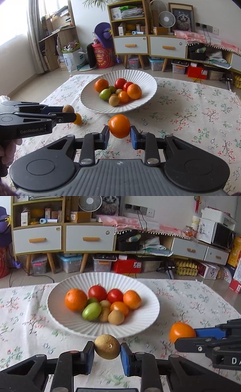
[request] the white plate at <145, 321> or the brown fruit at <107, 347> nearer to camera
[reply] The brown fruit.
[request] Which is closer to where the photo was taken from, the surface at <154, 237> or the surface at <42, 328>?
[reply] The surface at <42, 328>.
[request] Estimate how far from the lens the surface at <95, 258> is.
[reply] About 1218 mm.
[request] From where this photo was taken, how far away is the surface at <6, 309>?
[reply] About 278 mm.
